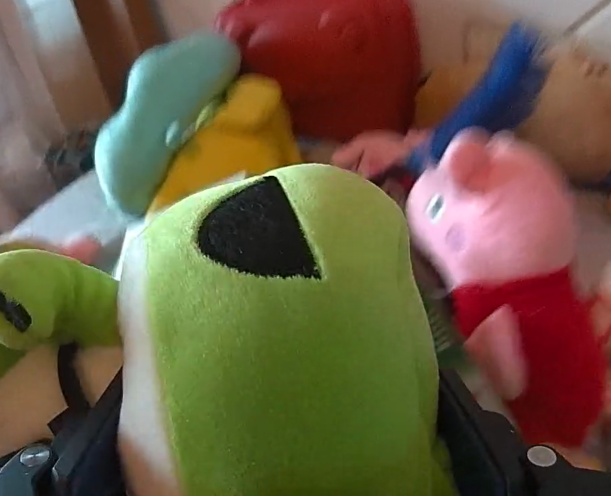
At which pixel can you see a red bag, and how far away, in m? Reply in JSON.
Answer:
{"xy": [332, 42], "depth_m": 0.493}

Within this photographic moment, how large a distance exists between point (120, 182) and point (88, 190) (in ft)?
0.910

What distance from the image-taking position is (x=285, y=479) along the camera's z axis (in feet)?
0.238

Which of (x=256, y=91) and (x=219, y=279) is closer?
(x=219, y=279)

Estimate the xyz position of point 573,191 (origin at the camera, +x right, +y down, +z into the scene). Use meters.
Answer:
(0.339, -0.073, 0.451)

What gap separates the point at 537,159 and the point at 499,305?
0.279 ft

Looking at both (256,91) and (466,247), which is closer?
(466,247)

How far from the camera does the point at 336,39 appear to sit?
48.9cm

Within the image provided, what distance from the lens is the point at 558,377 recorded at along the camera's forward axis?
0.193 m

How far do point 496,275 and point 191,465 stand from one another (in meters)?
0.194

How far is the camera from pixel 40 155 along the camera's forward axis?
3.857ft

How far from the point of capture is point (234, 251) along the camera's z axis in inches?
3.48

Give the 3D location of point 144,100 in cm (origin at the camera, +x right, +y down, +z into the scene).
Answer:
(-17.6, -16.4, 42.0)

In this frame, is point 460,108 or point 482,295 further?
point 460,108

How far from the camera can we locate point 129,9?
0.691m

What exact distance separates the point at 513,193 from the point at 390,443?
17.2 centimetres

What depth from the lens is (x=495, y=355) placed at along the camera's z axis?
0.644 feet

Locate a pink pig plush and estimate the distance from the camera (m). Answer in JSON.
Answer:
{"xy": [510, 267], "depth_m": 0.211}

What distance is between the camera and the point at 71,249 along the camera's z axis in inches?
16.89
